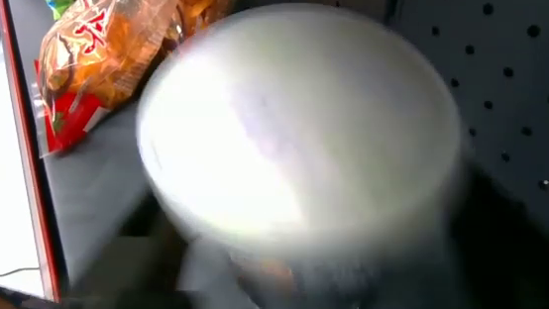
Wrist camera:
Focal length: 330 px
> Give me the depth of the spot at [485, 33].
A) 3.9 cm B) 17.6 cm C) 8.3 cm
B
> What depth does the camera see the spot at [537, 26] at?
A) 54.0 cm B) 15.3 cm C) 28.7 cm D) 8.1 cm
B
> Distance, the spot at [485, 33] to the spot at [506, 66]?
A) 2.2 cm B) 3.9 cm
A
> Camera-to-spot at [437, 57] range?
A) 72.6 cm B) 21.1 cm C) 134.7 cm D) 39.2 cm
B
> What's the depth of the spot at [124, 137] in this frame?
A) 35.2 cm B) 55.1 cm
A
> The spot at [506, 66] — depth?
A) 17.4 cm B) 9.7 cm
A
